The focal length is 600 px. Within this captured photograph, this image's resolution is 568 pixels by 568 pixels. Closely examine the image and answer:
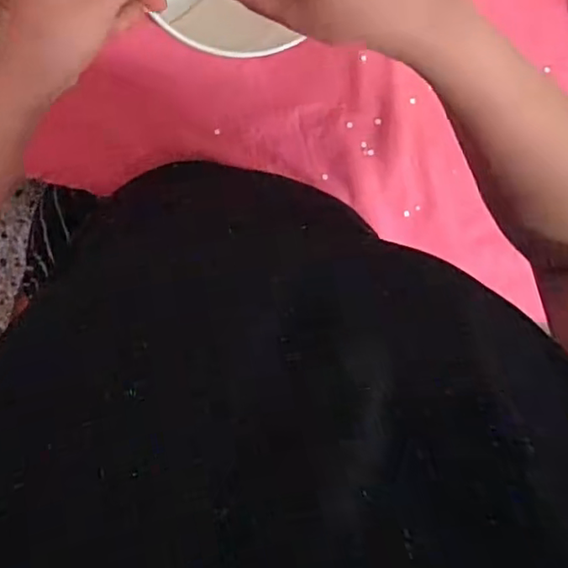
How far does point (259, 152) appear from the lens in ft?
1.790

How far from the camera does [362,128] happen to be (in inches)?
21.85

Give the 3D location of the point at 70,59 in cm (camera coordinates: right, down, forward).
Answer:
(-12.4, -13.0, 31.6)

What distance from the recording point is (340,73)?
20.87 inches

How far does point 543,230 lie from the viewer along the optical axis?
1.217ft

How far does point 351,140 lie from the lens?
0.555m

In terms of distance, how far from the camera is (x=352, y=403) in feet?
1.569

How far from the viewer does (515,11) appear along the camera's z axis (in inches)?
21.72

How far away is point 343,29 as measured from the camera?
0.966ft

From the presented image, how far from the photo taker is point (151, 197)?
0.499 m
